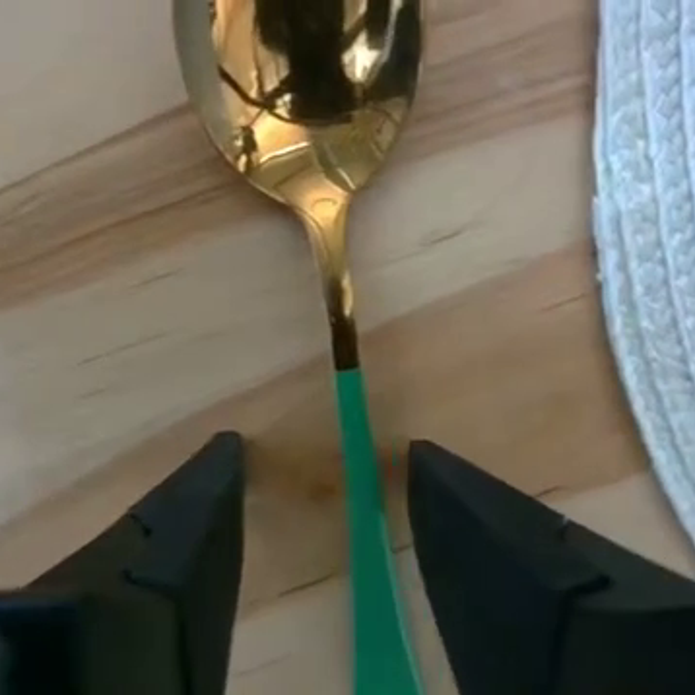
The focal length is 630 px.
Centering the claw on the gold bowl @ (307,78) means moving it 0.2 inches to the left and 2.4 inches up.
The gap between the jaw tips and the green handle @ (358,484) is about 0.3 inches.
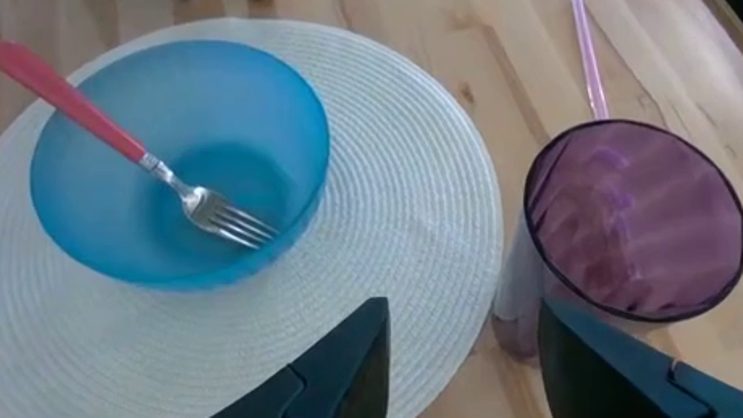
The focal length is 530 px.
Centering the claw on the red-handled fork @ (89,110) means moving it 8.5 inches to the left and 0.6 inches up.
